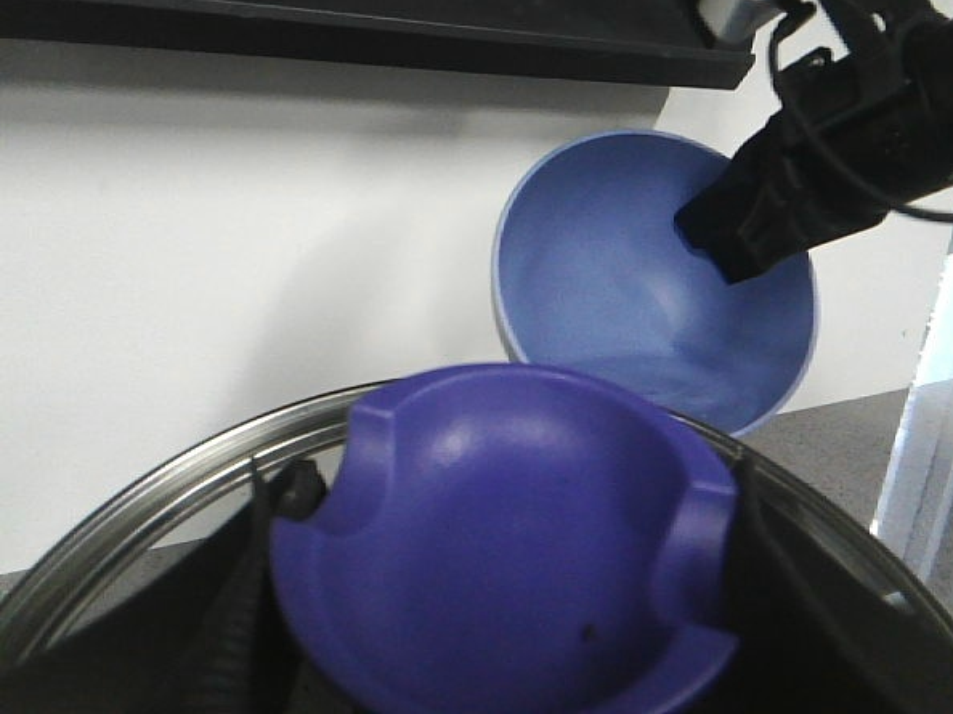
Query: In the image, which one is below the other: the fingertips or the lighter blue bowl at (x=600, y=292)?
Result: The fingertips
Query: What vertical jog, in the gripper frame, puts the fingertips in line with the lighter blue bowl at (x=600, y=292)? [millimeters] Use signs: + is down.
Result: 54
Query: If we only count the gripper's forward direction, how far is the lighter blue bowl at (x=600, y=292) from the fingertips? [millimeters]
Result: 244
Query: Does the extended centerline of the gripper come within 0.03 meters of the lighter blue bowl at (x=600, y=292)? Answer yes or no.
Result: No
